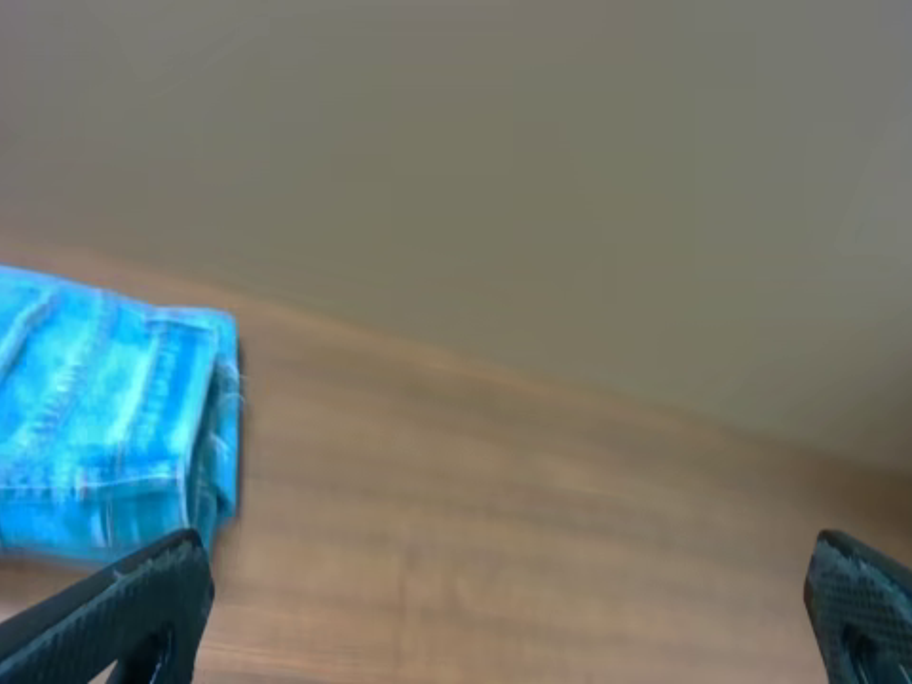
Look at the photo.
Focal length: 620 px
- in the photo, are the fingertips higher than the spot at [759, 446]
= no
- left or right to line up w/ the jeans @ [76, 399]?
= left
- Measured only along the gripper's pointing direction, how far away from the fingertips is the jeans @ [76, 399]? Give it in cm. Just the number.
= 24.0
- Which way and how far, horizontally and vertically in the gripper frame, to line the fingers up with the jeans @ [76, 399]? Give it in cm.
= left by 26.0, down by 11.8
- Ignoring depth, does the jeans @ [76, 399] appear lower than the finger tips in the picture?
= no
